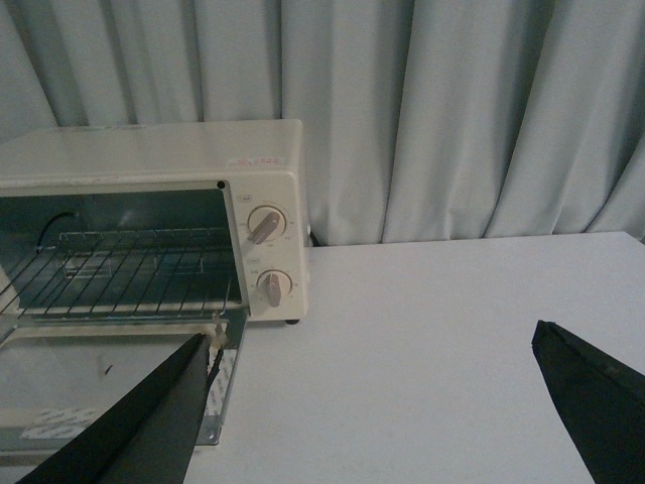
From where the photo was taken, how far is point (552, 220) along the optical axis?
0.644 metres

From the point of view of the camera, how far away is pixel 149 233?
1.777 ft

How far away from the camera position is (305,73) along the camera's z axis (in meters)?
0.496

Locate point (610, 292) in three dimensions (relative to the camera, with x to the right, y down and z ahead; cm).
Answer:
(38.8, 6.2, 53.7)

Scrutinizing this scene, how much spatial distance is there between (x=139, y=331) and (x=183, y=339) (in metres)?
0.050

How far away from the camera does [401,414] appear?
0.382 m

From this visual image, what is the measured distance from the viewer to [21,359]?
447 millimetres

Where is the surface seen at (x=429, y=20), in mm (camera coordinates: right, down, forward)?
(124, -262, 461)

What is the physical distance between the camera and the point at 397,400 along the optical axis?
1.302ft

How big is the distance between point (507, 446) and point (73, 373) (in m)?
0.441

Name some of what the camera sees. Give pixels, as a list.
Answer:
- oven (203,162)

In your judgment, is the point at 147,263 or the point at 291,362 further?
the point at 147,263

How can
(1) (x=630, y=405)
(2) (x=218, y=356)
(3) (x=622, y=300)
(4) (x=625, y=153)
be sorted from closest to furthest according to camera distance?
(1) (x=630, y=405) < (2) (x=218, y=356) < (3) (x=622, y=300) < (4) (x=625, y=153)

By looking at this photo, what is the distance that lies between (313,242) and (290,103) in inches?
8.73

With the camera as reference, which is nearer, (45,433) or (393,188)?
(45,433)

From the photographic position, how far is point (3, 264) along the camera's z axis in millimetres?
442

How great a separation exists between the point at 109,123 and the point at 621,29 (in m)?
0.641

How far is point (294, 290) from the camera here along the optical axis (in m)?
0.437
